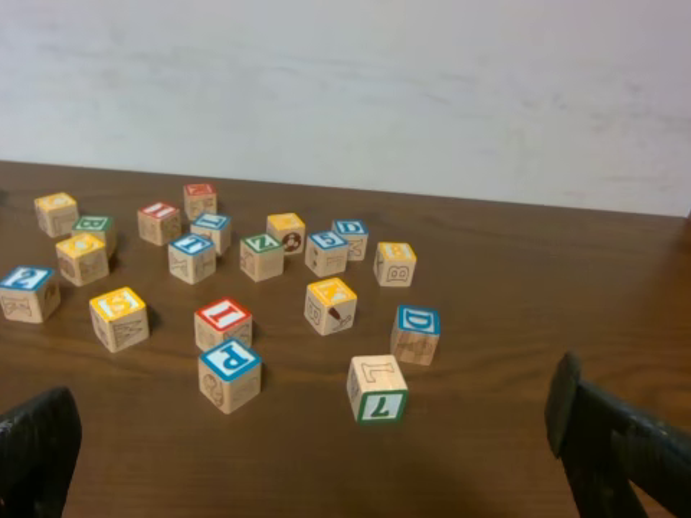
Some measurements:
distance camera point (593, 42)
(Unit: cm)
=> 56.9cm
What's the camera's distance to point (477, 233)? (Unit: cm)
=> 56.6cm
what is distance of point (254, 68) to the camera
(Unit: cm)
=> 54.2cm
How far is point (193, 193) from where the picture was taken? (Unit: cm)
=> 48.8cm
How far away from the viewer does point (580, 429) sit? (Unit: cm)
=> 8.9cm
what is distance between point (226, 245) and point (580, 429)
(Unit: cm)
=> 39.9cm
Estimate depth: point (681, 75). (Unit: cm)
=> 60.1cm
